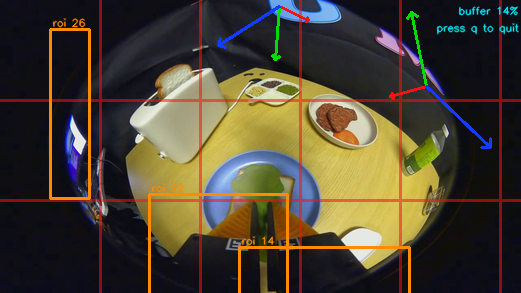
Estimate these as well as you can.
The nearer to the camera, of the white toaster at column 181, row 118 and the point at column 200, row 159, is the white toaster at column 181, row 118.
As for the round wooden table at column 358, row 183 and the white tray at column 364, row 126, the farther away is the white tray.
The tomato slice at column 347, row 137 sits 11 in from the camera.
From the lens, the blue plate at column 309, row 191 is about 8 in away.
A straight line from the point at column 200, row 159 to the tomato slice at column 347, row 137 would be 14 in long.
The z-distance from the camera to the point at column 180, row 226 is 8 in.
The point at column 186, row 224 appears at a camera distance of 8 in.
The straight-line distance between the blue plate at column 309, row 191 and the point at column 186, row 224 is 10 in.
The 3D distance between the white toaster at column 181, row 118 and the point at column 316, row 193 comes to 11 in.
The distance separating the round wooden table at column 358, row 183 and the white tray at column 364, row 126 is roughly 8 in.
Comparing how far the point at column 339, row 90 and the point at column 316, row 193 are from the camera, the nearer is the point at column 316, row 193.
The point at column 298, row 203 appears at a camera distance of 8 in.
